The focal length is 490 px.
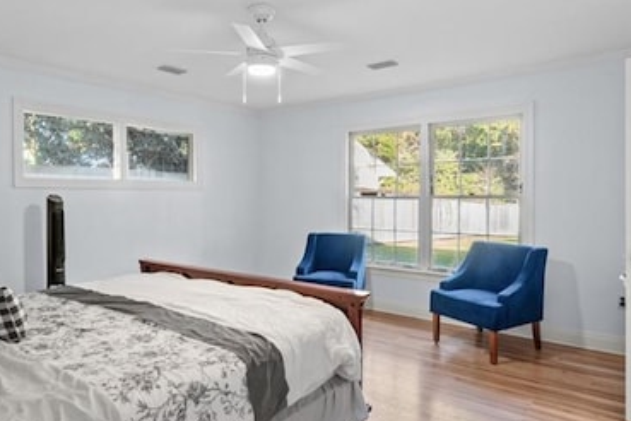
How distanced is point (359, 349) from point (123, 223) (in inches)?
123

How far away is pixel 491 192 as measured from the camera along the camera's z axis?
4.88m

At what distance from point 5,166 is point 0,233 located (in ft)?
1.81

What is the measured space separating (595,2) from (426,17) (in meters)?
0.99

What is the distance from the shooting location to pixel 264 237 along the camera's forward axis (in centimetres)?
648

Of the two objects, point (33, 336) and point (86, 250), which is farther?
point (86, 250)

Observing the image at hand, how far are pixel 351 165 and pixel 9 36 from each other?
3.62 m

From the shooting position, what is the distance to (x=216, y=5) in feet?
9.53

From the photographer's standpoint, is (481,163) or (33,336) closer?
(33,336)

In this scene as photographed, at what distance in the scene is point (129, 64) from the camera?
4.17m

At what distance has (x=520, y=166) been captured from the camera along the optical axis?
4674mm

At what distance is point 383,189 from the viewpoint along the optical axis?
5.62 metres

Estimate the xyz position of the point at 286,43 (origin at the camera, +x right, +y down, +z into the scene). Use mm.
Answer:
(-224, -1251, 3652)

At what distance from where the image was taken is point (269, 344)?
2123 millimetres

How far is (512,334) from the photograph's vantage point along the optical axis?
4705 millimetres

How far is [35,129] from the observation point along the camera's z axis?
4.20 meters

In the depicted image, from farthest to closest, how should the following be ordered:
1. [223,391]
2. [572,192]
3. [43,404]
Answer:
1. [572,192]
2. [223,391]
3. [43,404]

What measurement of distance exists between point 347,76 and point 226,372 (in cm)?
342

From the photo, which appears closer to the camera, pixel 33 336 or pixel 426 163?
pixel 33 336

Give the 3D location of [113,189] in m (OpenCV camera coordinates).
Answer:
(-1.99, -0.21, 4.76)

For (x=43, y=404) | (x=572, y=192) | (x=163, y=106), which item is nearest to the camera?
(x=43, y=404)

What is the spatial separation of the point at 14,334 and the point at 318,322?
4.42 feet

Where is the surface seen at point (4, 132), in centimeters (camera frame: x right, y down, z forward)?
(-259, -65, 394)
